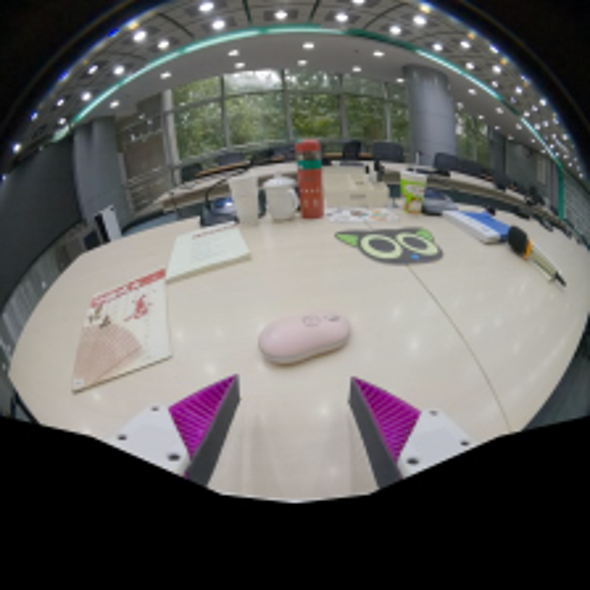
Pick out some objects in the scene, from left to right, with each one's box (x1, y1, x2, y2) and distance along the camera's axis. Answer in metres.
- booklet with fan picture: [74, 269, 171, 392]; 0.297 m
- white paper cup: [229, 176, 258, 224]; 0.540 m
- white ceramic mug: [266, 187, 300, 221]; 0.576 m
- red bottle: [295, 140, 324, 219]; 0.504 m
- cat face mouse pad: [335, 227, 443, 266]; 0.446 m

